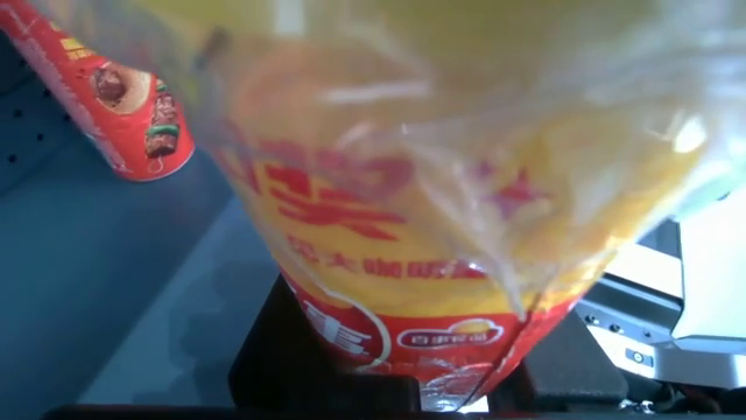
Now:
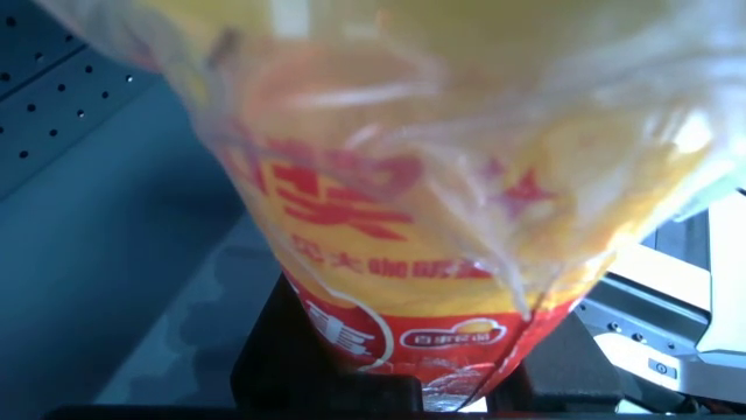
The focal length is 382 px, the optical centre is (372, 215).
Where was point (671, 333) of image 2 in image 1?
[647, 321]
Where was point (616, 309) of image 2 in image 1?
[594, 302]
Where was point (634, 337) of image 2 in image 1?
[611, 328]
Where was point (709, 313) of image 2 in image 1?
[681, 299]
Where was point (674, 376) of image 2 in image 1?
[650, 364]
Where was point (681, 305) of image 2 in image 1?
[655, 294]
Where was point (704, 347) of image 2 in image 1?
[679, 333]
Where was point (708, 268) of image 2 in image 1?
[680, 258]
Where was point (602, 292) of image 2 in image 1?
hidden
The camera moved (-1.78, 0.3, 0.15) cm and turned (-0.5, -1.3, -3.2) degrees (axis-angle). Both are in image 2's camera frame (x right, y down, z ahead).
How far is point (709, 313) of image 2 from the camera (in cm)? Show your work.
Same point in image 1: (681, 299)
Lens distortion: small
Without the rotation = (681, 299) rotated by (0.5, 1.3, 3.2) degrees = (690, 315)
Disparity in x = 690 - 709 = -19 px
Pixels from centre = 690 - 372 = 318 px
Depth = (focal length * move right - pixels from centre * move ahead) / disparity = (382 * (-1.78) - 318 * 0.15) / (-19) = (-679.96 - 47.7) / (-19) = -727.66 / (-19) = 38.3 cm
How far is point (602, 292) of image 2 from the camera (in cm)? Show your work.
Same point in image 1: hidden, so can't triangulate
Depth by eye ≈ 40.8 cm
